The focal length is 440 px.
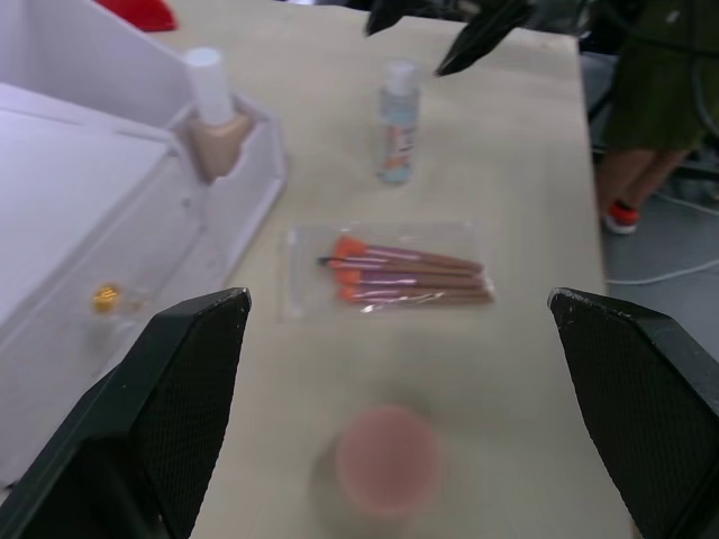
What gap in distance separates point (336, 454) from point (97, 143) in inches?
8.18

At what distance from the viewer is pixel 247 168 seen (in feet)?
1.022

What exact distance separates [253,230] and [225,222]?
0.117 ft

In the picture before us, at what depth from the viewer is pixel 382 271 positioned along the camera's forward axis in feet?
1.065

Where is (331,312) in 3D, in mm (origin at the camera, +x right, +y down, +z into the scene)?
(-19, 31, 307)

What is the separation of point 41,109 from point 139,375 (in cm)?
24.2

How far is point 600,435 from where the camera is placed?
80 millimetres

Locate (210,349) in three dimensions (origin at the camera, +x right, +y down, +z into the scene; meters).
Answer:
(-0.026, 0.014, 0.076)

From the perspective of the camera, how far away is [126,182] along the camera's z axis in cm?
21.2

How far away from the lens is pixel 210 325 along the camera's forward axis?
7.7cm

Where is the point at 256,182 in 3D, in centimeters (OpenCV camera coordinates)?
(-7.6, -6.2, 32.7)

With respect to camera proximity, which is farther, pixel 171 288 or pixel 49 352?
pixel 171 288

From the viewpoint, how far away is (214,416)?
7.7cm

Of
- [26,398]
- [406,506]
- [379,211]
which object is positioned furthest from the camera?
[379,211]

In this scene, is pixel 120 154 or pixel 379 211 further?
pixel 379 211

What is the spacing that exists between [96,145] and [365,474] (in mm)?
219

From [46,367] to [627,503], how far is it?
0.187m

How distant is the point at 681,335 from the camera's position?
0.225 ft

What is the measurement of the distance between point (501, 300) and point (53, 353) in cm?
26.0

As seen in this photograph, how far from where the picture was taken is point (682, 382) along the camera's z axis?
0.199 ft

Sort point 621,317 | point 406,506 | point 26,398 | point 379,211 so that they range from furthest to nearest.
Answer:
point 379,211 → point 406,506 → point 26,398 → point 621,317

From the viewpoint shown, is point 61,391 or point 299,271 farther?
point 299,271

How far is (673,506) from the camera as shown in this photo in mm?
61
